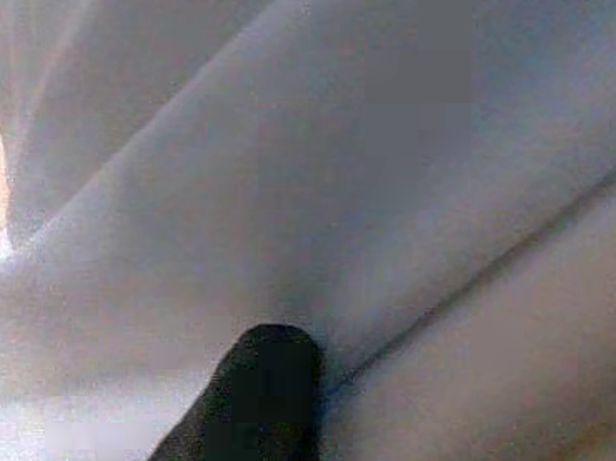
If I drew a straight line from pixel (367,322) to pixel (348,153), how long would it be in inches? 0.8 in
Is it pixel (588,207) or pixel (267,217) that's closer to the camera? Pixel (588,207)
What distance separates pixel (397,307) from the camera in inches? 3.2 in
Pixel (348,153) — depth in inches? 3.2 in
